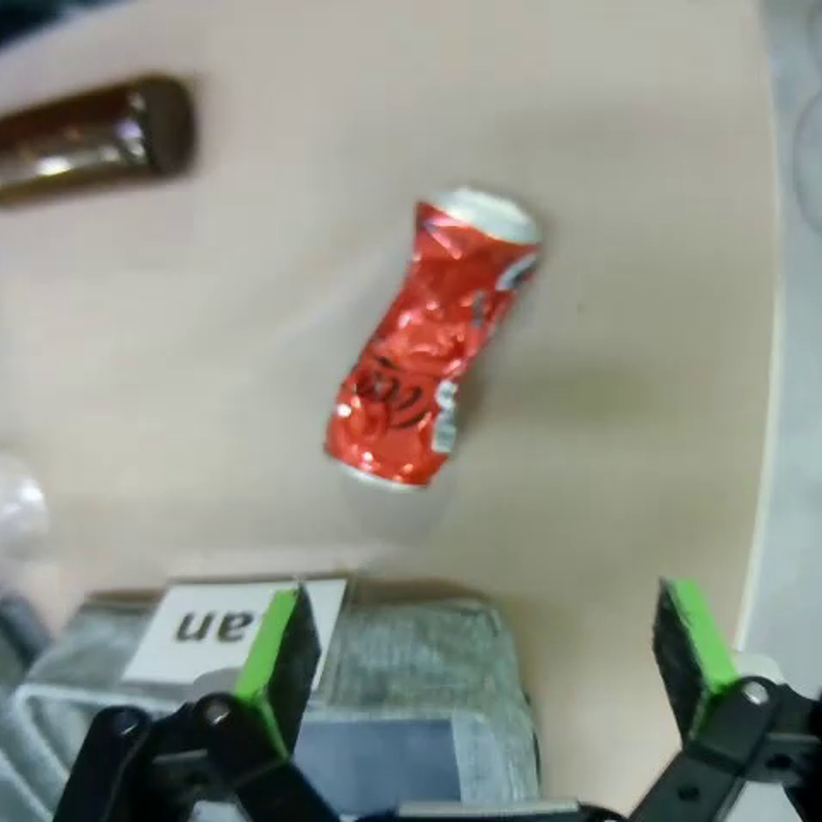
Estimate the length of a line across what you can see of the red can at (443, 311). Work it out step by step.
True size ~ 12.4 cm
Edges: (371, 480), (494, 195)
Size in pixels = sqrt((494 - 371)**2 + (480 - 195)**2) = 310 px
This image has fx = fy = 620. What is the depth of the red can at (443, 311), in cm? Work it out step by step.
Distance from the camera = focal length * true size / size in pixels = 620 * 12.4 / 310 = 24.8 cm
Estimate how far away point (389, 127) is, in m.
0.254
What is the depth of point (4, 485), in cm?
32.3
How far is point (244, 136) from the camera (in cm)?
25.7
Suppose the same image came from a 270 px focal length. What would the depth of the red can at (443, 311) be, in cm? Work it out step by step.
Distance from the camera = focal length * true size / size in pixels = 270 * 12.4 / 310 = 10.8 cm
